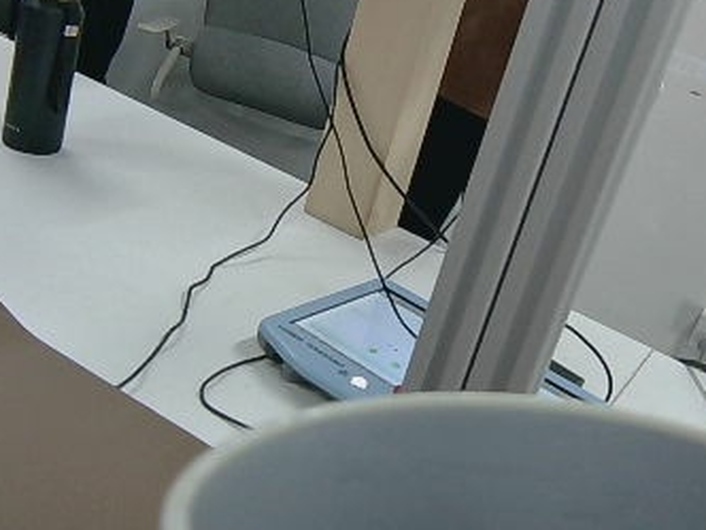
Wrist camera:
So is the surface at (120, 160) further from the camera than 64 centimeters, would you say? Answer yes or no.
yes
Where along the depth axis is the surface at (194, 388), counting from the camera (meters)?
Estimated at 0.853 meters.
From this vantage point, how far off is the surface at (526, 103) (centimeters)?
It's 42.9 centimeters away.
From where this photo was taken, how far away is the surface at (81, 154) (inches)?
Looks like 48.8 inches.
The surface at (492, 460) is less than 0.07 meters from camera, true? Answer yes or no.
no
